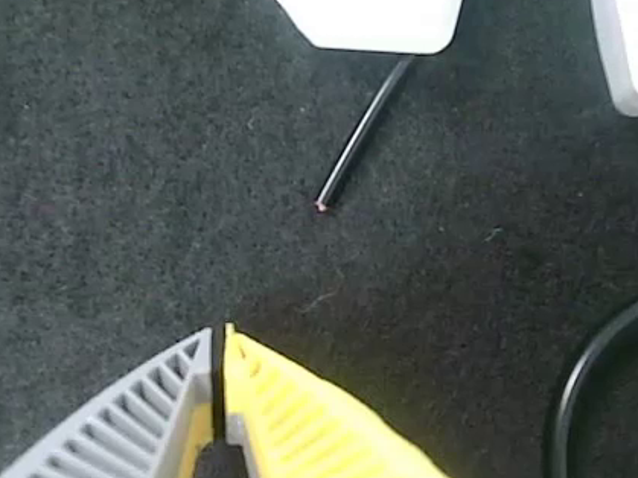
Compute the depth of the surface at <47, 215> in camera coordinates.
A. 27.3 cm B. 6.6 cm C. 55.7 cm D. 13.4 cm
D
How far is the surface at <533, 358> from me, looking through this camera?
A. 7.4 cm B. 25.4 cm C. 4.0 cm D. 13.7 cm
D
Check whether the distance from the camera to the surface at <239, 46> is below 6 cm.
A. No B. Yes
A
Is it more than 25 cm from the camera to the surface at <268, 206>?
A. Yes B. No
B
From the surface at <533, 358>, how far is the surface at <268, 206>?
A. 10.3 cm B. 5.9 cm C. 31.9 cm D. 18.1 cm
B
